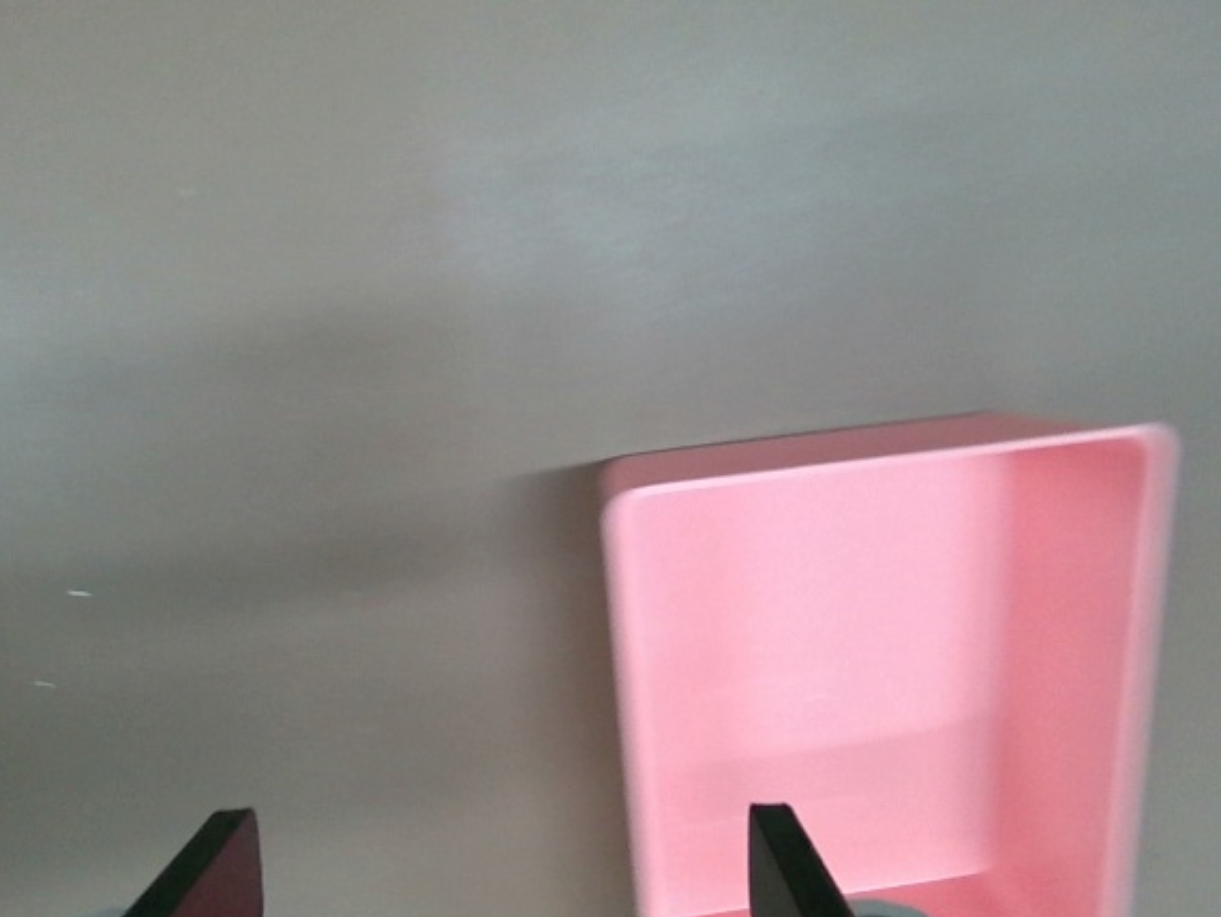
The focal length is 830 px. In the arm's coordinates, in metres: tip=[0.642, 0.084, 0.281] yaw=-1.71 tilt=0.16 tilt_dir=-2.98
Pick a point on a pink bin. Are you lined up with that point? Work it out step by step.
Pink bin: pixel (885, 630)
Where the gripper would land: (507, 489)
Error right in the image ≈ 0.215 m
Error up in the image ≈ -0.090 m
Image right, in the arm's axes = (cos(yaw), sin(yaw)) = (cos(-1.71), sin(-1.71)) = (-0.139, -0.990)
Image up, in the arm's axes = (-sin(yaw), cos(yaw)) = (0.990, -0.139)
Move = error right · image right + error up · image up = 0.215 · (-0.139, -0.990) + (-0.090) · (0.990, -0.139) = (-0.119, -0.200) m
Target = tip + move = (0.642, 0.084) + (-0.119, -0.200) = (0.523, -0.116) m
Length of the move = √((-0.119)² + (-0.200)²) = 0.233 m
Lined up (within 0.02 m)? 0.233 ≥ 0.02, so no
